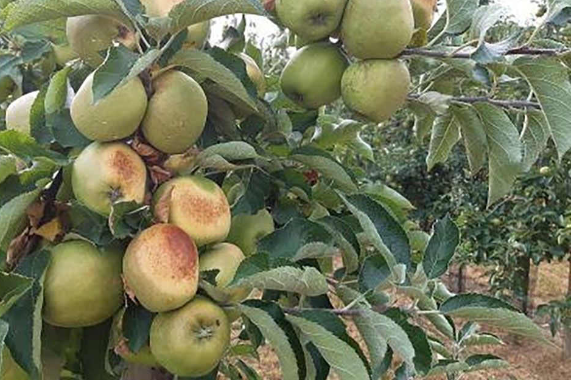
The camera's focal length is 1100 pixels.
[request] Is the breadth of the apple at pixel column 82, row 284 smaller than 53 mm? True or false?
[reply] False
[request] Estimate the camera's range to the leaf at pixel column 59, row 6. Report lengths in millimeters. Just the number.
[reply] 932
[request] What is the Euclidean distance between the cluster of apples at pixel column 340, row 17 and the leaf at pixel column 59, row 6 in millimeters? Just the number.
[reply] 297
